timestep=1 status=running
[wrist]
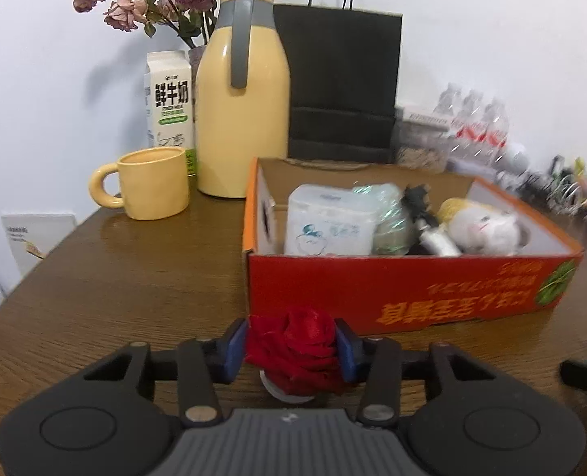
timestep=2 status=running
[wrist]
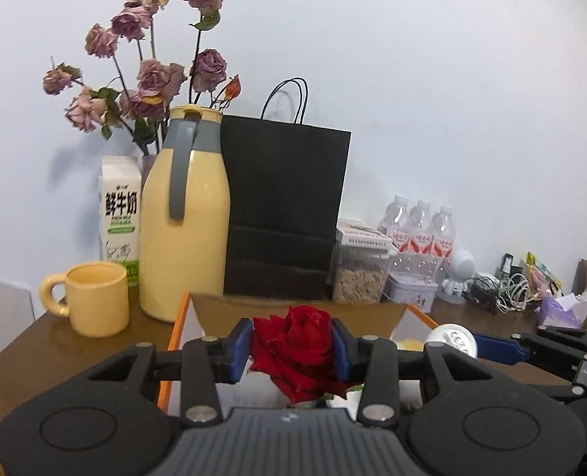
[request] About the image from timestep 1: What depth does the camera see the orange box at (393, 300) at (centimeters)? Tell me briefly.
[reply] 19 centimeters.
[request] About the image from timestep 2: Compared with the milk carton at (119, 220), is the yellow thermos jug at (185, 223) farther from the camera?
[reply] No.
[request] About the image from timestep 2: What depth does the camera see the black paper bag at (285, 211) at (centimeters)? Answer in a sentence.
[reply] The depth is 54 centimeters.
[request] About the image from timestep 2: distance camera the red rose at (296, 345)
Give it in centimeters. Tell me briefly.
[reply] 13 centimeters from the camera.
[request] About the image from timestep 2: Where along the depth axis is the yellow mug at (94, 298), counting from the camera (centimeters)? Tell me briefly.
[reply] Around 32 centimeters.
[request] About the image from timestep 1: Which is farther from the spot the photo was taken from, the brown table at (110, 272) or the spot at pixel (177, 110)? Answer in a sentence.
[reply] The farther one is the spot at pixel (177, 110).
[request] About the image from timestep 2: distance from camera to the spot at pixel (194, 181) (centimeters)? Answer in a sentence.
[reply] That's 38 centimeters.
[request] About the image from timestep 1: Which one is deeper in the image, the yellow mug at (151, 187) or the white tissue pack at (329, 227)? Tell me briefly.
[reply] Farther: the yellow mug
